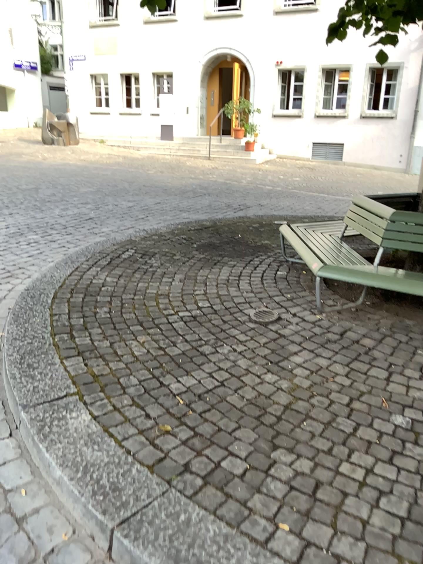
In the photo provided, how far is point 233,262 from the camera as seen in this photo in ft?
15.0

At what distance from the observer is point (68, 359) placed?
2.60 m

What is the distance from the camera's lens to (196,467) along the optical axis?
1.85 metres

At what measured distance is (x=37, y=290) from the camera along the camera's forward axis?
3.56m

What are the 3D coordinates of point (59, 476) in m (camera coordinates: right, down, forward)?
(-0.59, 0.75, 1.79)

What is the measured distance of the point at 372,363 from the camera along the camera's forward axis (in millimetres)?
2693

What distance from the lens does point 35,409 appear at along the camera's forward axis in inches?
85.1

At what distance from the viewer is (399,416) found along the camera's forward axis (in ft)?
7.38

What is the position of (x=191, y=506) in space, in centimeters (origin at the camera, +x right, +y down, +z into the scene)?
(-7, 80, 165)

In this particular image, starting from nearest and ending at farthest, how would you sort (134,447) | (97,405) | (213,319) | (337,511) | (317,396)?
(337,511) → (134,447) → (97,405) → (317,396) → (213,319)

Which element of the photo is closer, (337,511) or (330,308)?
(337,511)

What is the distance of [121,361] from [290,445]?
1.08 metres

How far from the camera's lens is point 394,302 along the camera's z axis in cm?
370

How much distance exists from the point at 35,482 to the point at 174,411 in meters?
0.66

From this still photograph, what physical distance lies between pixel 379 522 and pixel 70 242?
4046mm

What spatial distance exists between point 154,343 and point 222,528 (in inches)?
56.7

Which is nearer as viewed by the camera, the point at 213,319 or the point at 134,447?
the point at 134,447

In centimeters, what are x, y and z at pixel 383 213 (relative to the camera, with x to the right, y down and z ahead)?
(127, -49, 346)

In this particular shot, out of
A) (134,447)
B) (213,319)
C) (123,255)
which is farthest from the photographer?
(123,255)

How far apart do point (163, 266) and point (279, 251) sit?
1338 mm

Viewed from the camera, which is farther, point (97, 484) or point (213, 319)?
point (213, 319)

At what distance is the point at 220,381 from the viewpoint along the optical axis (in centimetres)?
250

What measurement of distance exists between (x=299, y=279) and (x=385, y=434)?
207 centimetres
